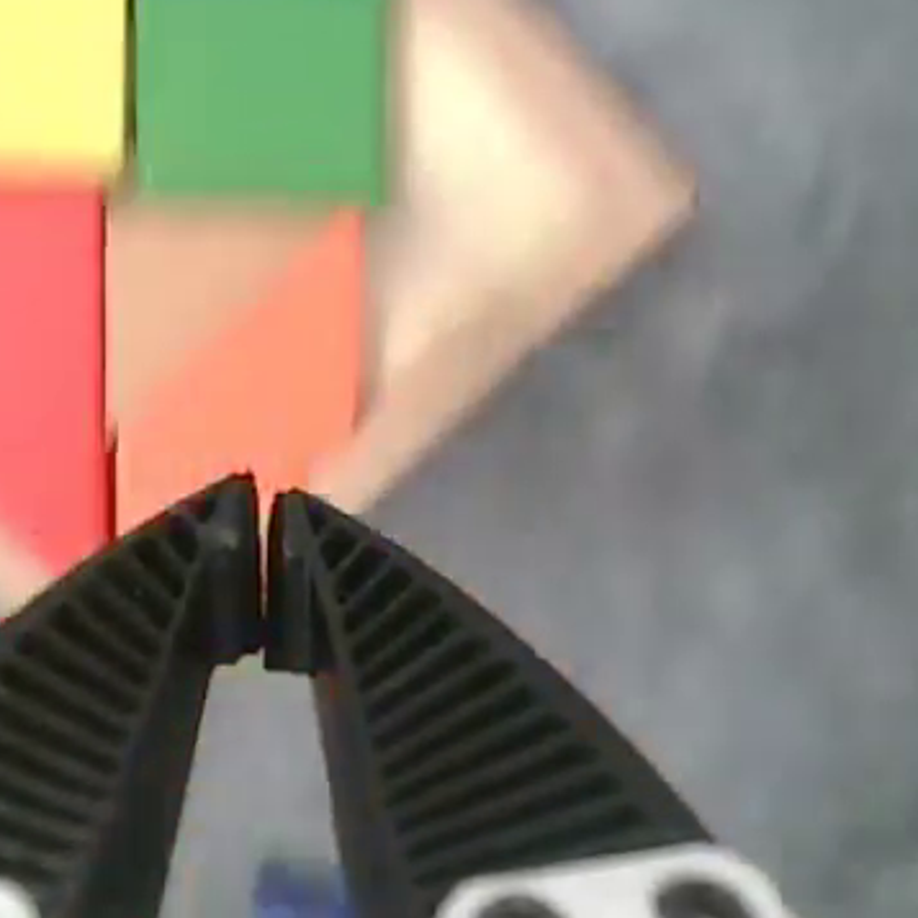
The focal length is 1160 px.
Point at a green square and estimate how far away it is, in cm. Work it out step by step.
Position in the image: (258, 47)
Opposite edges: (137, 73), (384, 80)
Apparent size = √((384 - 137)² + (80 - 73)²) = 247 px
Physical size ≈ 3.5 cm
Distance = focal length × physical size / apparent size = 1160 × 3.5 / 247 = 16.4 cm
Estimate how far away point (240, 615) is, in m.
0.116
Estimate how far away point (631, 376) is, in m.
0.188
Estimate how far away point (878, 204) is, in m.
0.186
